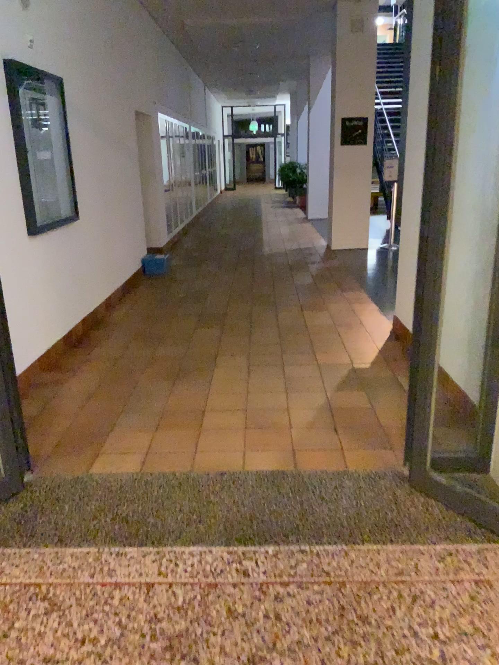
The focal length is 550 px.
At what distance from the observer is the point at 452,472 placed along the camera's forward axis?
8.13ft

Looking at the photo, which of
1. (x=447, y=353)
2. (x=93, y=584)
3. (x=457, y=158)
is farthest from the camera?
(x=447, y=353)

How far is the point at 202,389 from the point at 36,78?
2.55 m

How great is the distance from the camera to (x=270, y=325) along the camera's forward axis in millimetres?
4852

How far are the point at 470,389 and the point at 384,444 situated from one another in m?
0.74

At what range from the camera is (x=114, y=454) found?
281cm

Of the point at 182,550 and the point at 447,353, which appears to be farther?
the point at 447,353

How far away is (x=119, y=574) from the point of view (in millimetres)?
2006

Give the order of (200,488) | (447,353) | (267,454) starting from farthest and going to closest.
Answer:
(447,353) → (267,454) → (200,488)

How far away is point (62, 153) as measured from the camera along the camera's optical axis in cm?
448

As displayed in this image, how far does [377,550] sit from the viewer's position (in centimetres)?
209

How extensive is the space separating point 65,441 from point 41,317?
137 cm

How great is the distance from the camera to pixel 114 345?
4449 millimetres

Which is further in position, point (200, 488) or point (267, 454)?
point (267, 454)

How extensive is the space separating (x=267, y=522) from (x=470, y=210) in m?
2.04

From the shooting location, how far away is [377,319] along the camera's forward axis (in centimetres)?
489

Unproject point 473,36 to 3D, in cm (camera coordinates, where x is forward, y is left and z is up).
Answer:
(283, -115, 148)

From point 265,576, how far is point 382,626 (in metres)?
0.43

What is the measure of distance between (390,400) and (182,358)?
157 centimetres

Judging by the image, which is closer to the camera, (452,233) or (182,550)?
(182,550)

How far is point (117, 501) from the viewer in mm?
2424

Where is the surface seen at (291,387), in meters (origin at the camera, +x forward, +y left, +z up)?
(3.56, -0.27, -0.40)

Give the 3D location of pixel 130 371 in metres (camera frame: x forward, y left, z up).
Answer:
(3.89, 0.83, -0.33)
